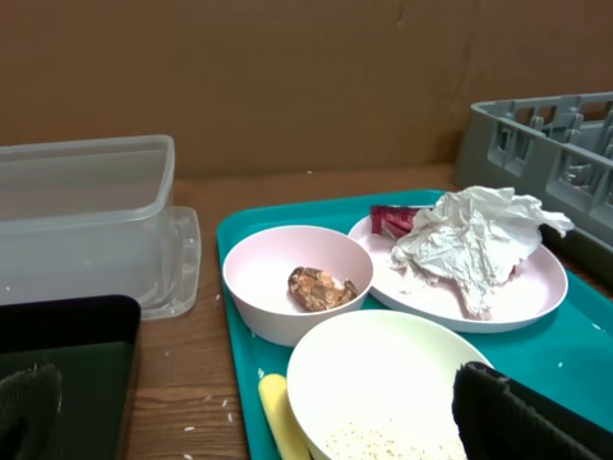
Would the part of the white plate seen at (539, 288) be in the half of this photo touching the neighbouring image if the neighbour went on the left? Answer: No.
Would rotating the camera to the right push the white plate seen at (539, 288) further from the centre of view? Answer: No.
